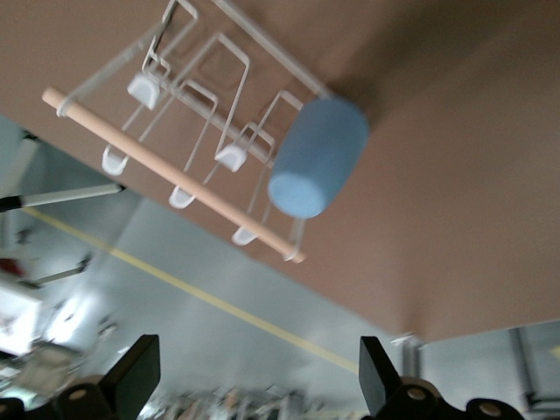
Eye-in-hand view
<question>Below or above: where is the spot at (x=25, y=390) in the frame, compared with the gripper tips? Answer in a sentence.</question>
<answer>In the frame, the spot at (x=25, y=390) is below the gripper tips.</answer>
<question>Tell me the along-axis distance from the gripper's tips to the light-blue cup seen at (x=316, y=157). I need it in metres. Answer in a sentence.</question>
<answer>Measured along the approach axis, the fingertips are short of the light-blue cup seen at (x=316, y=157) by 0.144 m.</answer>
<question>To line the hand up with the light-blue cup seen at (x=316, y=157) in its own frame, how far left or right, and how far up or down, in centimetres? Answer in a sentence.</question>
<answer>To line the gripper up with the light-blue cup seen at (x=316, y=157) in its own frame, it should move 4.0 cm right and 9.9 cm up.</answer>
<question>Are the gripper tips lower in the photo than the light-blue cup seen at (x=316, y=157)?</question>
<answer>Yes.</answer>
